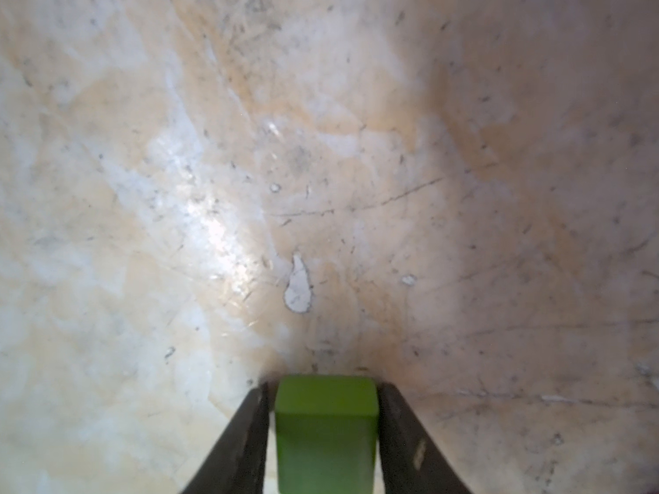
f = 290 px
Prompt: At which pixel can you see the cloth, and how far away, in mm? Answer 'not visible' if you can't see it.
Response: not visible

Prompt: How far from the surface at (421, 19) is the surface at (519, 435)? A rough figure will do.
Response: approx 122 mm

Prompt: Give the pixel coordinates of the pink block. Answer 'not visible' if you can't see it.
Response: not visible

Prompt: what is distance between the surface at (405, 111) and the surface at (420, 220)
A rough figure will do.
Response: approx 27 mm

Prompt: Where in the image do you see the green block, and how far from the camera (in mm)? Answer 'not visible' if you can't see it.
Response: (325, 435), 85 mm

